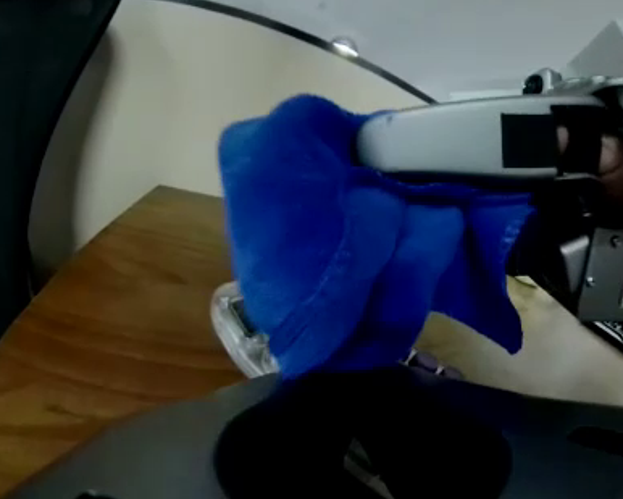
Depth reading at the calculator at (239,333) in centimeters?
13.0
From the camera, how far is the spot at (397,139) in centimeters?
7.9
Is the distance from the camera to the spot at (367,81) greater than the distance to the spot at (514,50)? True or false?
False.
Which is closer to where the photo was taken from, the spot at (391,104) or the spot at (399,141)?
spot at (399,141)
How far into the scene is the spot at (449,223), counting from the camera in centimeters?
8.2
Compute the norm of the vector from the spot at (397,139) to the calculator at (239,333). Use centimeters.
12.2
Checking: how far is the spot at (399,141) from the spot at (514,50) in centimeters?
315.1
In the actual world, the spot at (367,81) is how far from the spot at (449,223) in centimeters?
35.6
